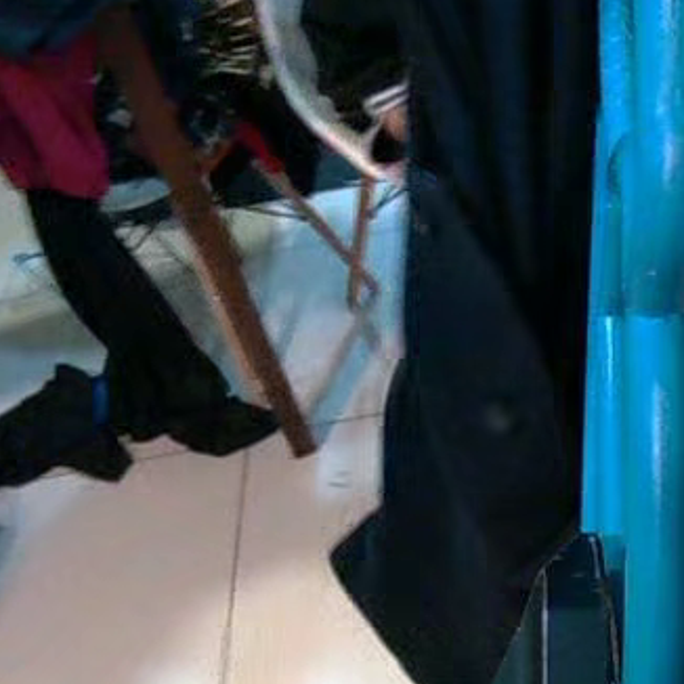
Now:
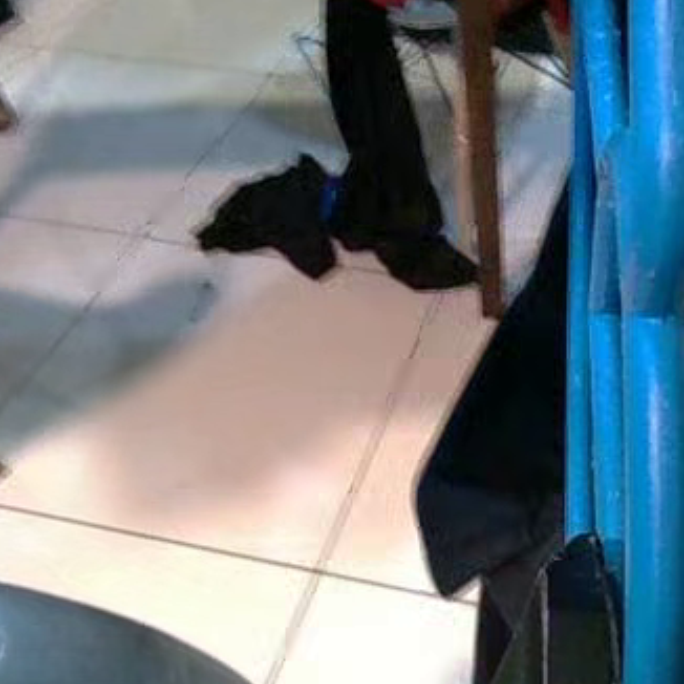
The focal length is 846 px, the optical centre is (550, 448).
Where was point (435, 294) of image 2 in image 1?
[242, 453]
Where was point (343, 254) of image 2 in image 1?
[135, 448]
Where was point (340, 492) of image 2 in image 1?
[211, 678]
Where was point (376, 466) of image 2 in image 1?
[239, 639]
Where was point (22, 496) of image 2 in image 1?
out of view
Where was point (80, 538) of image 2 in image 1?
out of view
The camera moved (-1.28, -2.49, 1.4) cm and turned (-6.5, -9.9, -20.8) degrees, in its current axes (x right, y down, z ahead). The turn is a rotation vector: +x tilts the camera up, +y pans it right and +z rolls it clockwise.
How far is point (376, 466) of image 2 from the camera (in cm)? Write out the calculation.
In image 1: (239, 639)
Lens distortion: small
Corrected for the turn = (239, 639) rotated by (6.5, 9.9, 20.8) degrees = (369, 446)
Parallax in y = 446 - 466 = -20 px
Pixels from centre = 446 - 448 = -2 px
Depth = (focal length * move down - pixels from centre * move ahead) / parallax = (846 * (-2.49) - (-2) * 1.4) / (-20) = (-2106.54 - (-2.8)) / (-20) = -2103.74 / (-20) = 105.2 cm
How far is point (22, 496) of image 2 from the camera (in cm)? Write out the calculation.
In image 1: out of view, so can't triangulate
Depth ~ 105.5 cm
